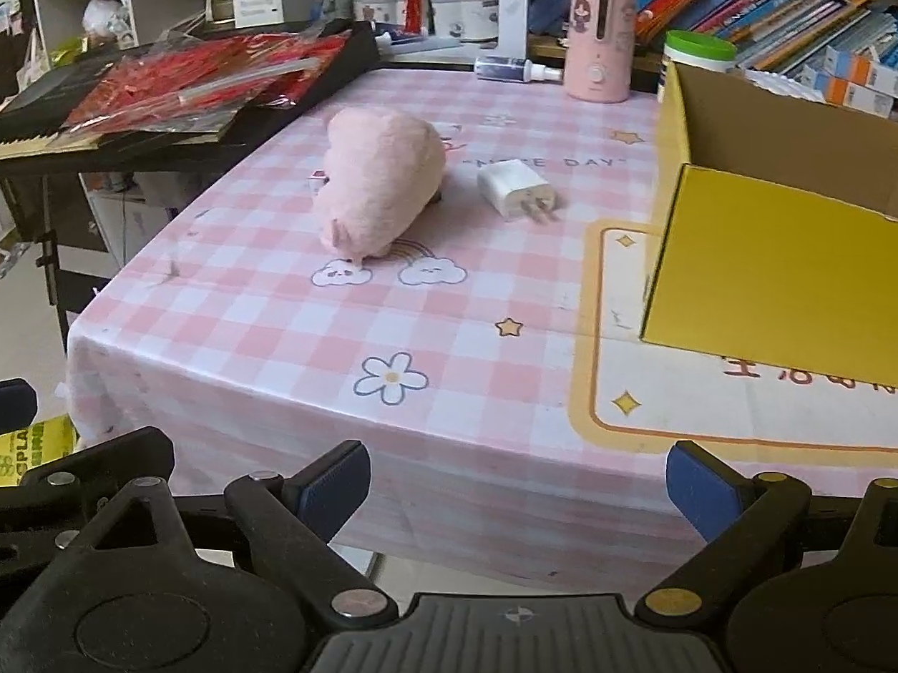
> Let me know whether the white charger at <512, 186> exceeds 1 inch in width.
Yep
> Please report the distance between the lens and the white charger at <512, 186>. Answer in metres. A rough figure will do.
0.41 metres
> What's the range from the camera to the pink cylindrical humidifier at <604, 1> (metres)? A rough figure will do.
0.55 metres
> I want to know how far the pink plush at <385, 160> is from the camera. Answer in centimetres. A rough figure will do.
32 centimetres
